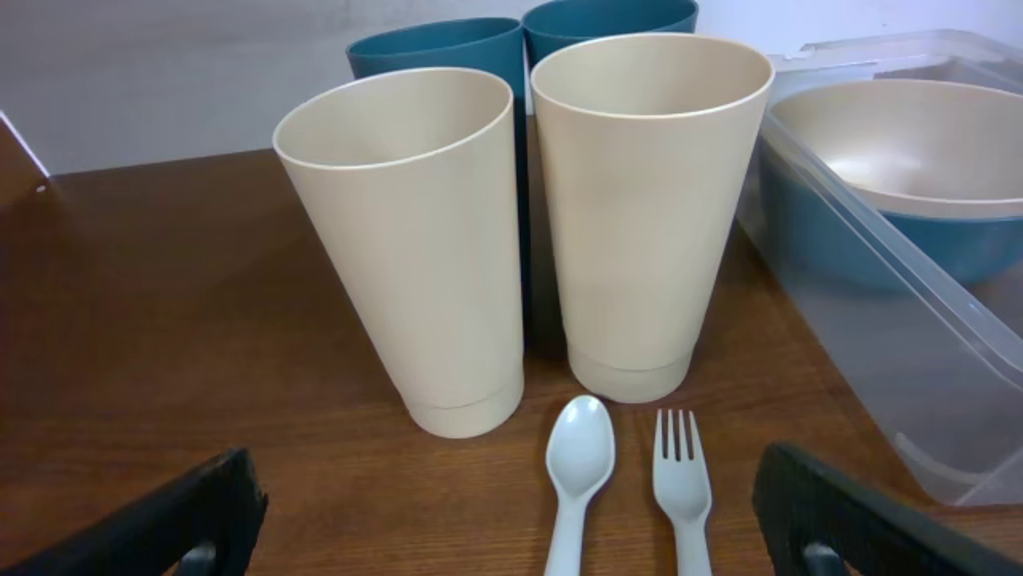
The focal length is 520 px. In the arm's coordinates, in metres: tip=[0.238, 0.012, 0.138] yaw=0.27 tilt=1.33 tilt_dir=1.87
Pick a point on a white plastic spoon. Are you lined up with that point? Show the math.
White plastic spoon: pixel (581, 447)
Spot straight below the gripper: below the image
Error right in the image ~ 0.019 m
Error up in the image ~ 0.095 m
Image right, in the arm's axes = (cos(yaw), sin(yaw)) = (cos(0.27), sin(0.27)) = (0.964, 0.267)
Image up, in the arm's axes = (-sin(yaw), cos(yaw)) = (-0.267, 0.964)
Move = error right * image right + error up * image up = 0.019 * (0.964, 0.267) + 0.095 * (-0.267, 0.964) = (-0.007, 0.097) m
New position = tip + move = (0.238, 0.012) + (-0.007, 0.097) = (0.231, 0.109) m
Distance to move = sqrt((-0.007)**2 + 0.097**2) = 0.097 m
Lined up (within 0.02 m)? 0.097 >= 0.02, so no
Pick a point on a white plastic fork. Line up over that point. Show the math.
White plastic fork: pixel (680, 472)
Spot straight below the gripper: below the image
Error right in the image ~ 0.065 m
Error up in the image ~ 0.081 m
Image right, in the arm's axes = (cos(yaw), sin(yaw)) = (cos(0.27), sin(0.27)) = (0.964, 0.267)
Image up, in the arm's axes = (-sin(yaw), cos(yaw)) = (-0.267, 0.964)
Move = error right * image right + error up * image up = 0.065 * (0.964, 0.267) + 0.081 * (-0.267, 0.964) = (0.041, 0.095) m
New position = tip + move = (0.238, 0.012) + (0.041, 0.095) = (0.279, 0.107) m
Distance to move = sqrt(0.041**2 + 0.095**2) = 0.103 m
Lined up to begin with (within 0.02 m)? 0.103 >= 0.02, so no
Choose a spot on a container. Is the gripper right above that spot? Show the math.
Container: pixel (918, 333)
Spot straight below the gripper: below the image
Error right in the image ~ 0.156 m
Error up in the image ~ 0.097 m
Image right, in the arm's axes = (cos(yaw), sin(yaw)) = (cos(0.27), sin(0.27)) = (0.964, 0.267)
Image up, in the arm's axes = (-sin(yaw), cos(yaw)) = (-0.267, 0.964)
Move = error right * image right + error up * image up = 0.156 * (0.964, 0.267) + 0.097 * (-0.267, 0.964) = (0.124, 0.135) m
New position = tip + move = (0.238, 0.012) + (0.124, 0.135) = (0.362, 0.147) m
Distance to move = sqrt(0.124**2 + 0.135**2) = 0.183 m
Lined up (within 0.02 m)? 0.183 >= 0.02, so no
